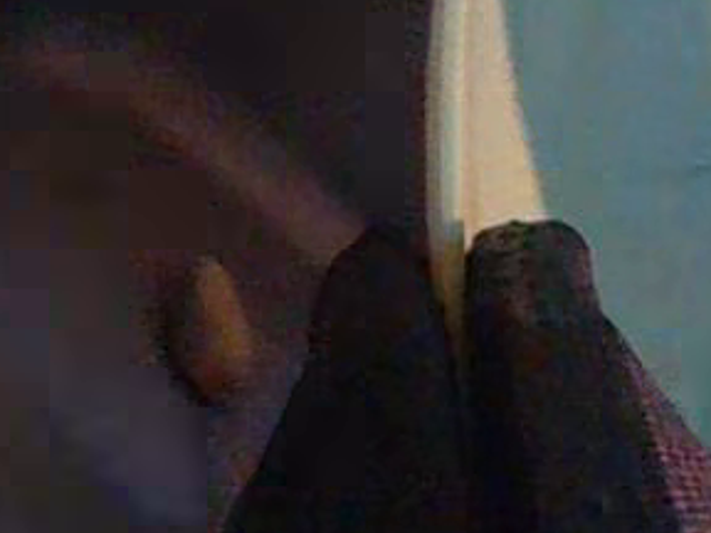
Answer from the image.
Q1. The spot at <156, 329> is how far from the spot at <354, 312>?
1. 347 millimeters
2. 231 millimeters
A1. 1.

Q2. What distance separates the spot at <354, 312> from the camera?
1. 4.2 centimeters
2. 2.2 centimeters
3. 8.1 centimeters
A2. 3.

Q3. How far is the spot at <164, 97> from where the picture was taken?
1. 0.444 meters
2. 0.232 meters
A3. 1.

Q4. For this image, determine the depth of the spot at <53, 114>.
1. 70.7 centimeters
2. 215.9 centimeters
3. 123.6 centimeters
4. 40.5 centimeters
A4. 4.

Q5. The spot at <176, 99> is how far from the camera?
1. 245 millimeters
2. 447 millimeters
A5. 2.

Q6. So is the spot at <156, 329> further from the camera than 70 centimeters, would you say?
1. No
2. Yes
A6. 1.

